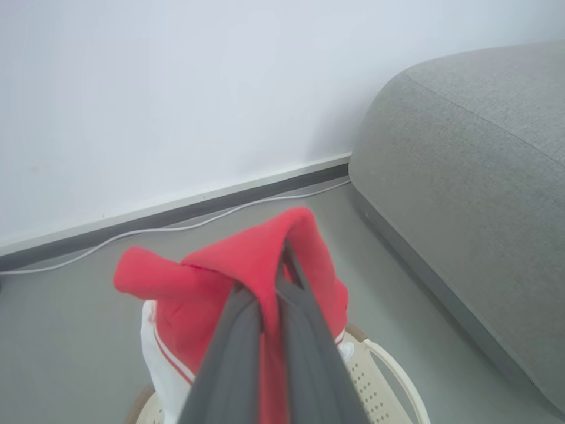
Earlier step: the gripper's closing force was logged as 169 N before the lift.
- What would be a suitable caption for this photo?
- Gripper with red cloth above a laundry basket
- The seat at pixel (x=516, y=177) — depth?
- 340 millimeters
- From where this photo was taken, how far away is the basket at pixel (x=369, y=377)?
- 366 millimeters
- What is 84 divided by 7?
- 12
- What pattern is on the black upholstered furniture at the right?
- The upholstered furniture at the right is plain grey, not black, and has no pattern.
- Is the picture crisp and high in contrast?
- No, it looks hazy and a little soft, with washed-out contrast.
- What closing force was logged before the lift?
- 169 N
